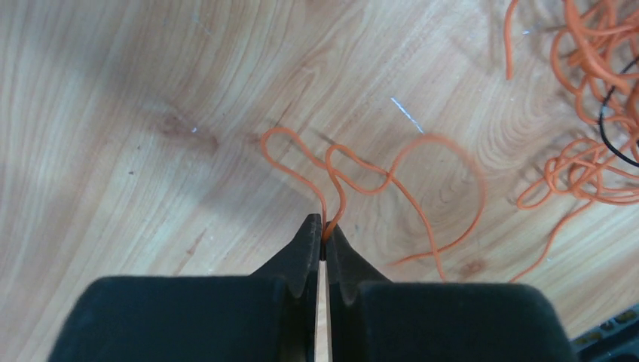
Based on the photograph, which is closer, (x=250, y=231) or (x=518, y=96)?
(x=518, y=96)

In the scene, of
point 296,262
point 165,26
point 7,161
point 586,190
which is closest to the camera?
point 296,262

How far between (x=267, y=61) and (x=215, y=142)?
4.2 cm

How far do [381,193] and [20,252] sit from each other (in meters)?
0.19

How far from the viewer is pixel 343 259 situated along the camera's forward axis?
95 mm

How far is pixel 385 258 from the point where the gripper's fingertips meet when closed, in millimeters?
52

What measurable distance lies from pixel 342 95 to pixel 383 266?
0.10 meters

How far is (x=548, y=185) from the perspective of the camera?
0.16 metres

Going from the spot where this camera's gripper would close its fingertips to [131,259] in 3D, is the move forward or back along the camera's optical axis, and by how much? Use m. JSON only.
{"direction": "forward", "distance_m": 0.024}

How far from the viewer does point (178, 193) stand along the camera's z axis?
154mm

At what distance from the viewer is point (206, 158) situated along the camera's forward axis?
0.15 meters

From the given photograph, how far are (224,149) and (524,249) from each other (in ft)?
0.56

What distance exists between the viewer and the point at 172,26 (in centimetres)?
11.8

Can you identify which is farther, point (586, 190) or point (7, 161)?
point (586, 190)

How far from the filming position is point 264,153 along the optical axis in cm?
14.5

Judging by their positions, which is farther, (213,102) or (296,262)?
(213,102)

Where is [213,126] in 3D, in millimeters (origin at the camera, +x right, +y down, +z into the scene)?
(-47, -25, 138)

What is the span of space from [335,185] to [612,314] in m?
0.21

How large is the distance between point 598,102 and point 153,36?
0.18 metres

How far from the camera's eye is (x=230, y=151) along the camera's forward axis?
0.474 feet

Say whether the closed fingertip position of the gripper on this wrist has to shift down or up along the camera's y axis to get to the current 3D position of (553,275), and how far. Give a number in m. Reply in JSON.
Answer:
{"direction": "down", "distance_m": 0.037}

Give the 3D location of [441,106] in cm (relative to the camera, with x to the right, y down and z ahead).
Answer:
(5.0, -3.3, 13.8)

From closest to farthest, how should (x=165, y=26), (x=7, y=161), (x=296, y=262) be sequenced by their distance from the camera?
(x=296, y=262) < (x=165, y=26) < (x=7, y=161)

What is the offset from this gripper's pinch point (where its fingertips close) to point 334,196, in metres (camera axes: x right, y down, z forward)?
(0.005, -0.013, 0.010)

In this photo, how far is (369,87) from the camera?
0.436ft

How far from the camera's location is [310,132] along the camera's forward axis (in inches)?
5.57

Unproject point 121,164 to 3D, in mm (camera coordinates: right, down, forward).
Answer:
(-91, -9, 145)
